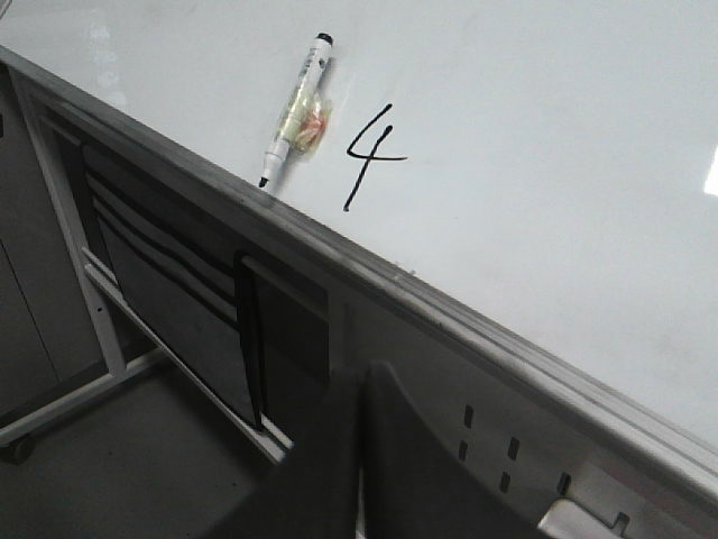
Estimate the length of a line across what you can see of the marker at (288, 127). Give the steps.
Physical span: about 12.8 cm
Edge pixels: (263, 187), (328, 35)
Span in the image = sqrt((328 - 263)^2 + (187 - 35)^2) = 165 px
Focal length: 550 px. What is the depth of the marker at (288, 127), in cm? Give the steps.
Distance = focal length * physical span / span in the image = 550 * 12.8 / 165 = 42.7 cm
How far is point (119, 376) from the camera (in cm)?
132.0
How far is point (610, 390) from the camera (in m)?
0.273
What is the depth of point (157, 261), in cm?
72.3
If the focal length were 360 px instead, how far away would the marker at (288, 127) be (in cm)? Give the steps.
Distance = focal length * physical span / span in the image = 360 * 12.8 / 165 = 27.9 cm
